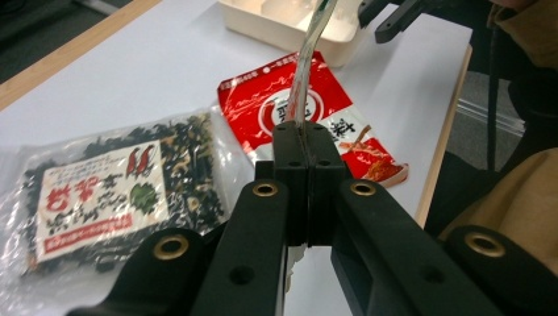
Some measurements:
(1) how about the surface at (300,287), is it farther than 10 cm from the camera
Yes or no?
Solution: Yes.
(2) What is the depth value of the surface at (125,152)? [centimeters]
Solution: 30.7 cm.
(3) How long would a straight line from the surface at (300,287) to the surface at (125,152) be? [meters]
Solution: 0.229 m.
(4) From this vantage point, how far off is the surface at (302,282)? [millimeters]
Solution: 264 mm.
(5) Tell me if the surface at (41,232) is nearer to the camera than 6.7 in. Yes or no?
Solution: No.
